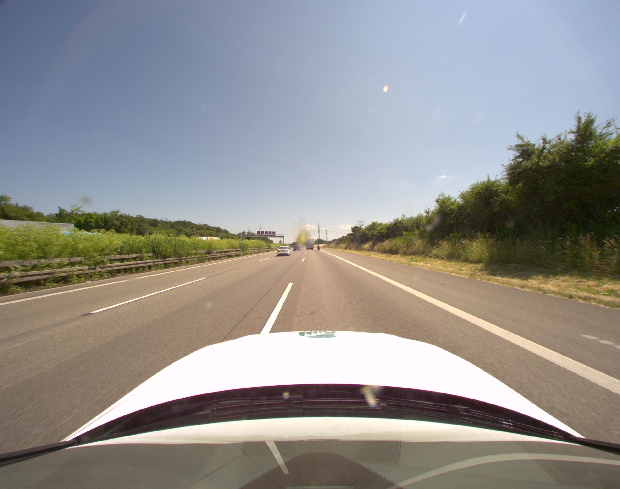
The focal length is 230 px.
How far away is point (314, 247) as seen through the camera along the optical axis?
240ft

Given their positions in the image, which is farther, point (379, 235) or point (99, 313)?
point (379, 235)

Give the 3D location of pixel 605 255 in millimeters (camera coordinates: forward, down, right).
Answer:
(8395, 441, 10520)

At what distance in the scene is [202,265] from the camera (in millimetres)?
19945

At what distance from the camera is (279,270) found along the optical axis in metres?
14.5

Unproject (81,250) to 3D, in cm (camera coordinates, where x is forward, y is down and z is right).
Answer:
(1038, 32, -1040)

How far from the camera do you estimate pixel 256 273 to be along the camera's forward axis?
13.1 metres

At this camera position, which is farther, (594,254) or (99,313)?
(594,254)

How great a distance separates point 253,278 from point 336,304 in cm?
591

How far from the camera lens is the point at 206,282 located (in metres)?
10.3

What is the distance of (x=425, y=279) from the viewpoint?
968 cm

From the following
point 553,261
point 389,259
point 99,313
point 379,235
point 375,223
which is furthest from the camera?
point 375,223

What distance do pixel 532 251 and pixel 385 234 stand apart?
87.1ft

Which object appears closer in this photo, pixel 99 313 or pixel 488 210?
pixel 99 313

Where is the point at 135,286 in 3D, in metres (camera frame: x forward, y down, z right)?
(9.55, 1.78, -7.36)

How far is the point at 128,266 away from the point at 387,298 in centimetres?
1376

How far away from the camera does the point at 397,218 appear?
37170 mm

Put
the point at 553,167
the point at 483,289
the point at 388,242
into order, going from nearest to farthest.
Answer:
1. the point at 483,289
2. the point at 553,167
3. the point at 388,242

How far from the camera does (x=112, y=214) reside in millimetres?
41875

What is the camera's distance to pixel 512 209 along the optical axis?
13999mm

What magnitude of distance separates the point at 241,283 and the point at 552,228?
15519mm

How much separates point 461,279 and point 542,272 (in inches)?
147

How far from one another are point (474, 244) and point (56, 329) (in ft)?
60.7
